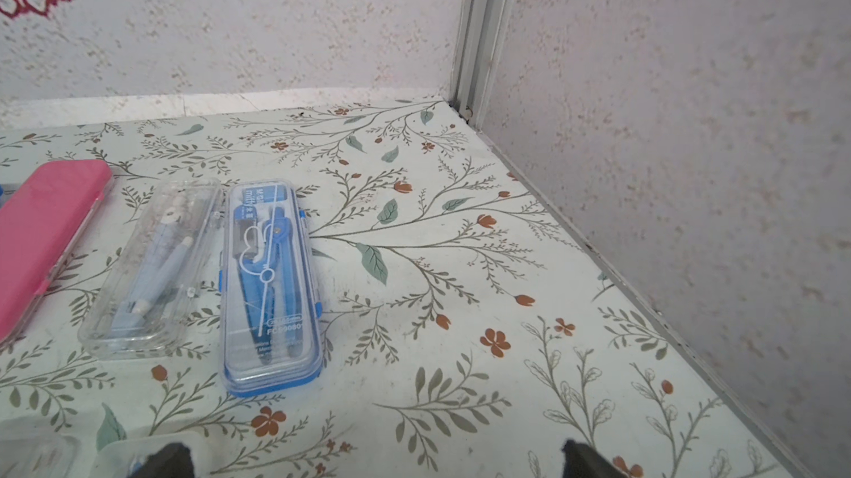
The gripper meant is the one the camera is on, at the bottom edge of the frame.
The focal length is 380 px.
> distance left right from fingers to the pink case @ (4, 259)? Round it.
left 22 centimeters
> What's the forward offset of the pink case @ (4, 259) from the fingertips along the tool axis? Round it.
14 centimeters
